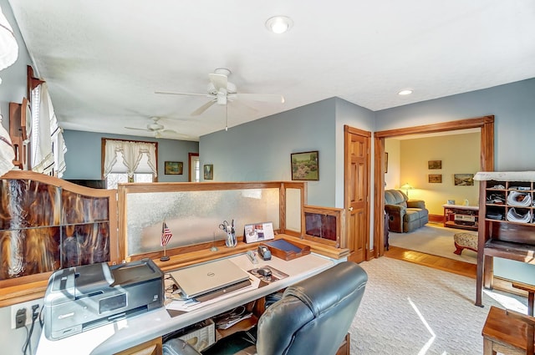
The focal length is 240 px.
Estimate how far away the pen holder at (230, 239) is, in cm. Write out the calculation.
Edges: (231, 232), (231, 247)
Real size ~ 12.7 cm
Apparent size = 247 - 232 = 15 px
Distance from the camera = focal length * real size / apparent size = 240 * 12.7 / 15 = 203.2 cm
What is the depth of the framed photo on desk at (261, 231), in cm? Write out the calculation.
Edges: (244, 234), (273, 230)
Real size ~ 27.2 cm
Apparent size = sqrt((273 - 244)**2 + (234 - 230)**2) = 29 px
Distance from the camera = focal length * real size / apparent size = 240 * 27.2 / 29 = 225.1 cm
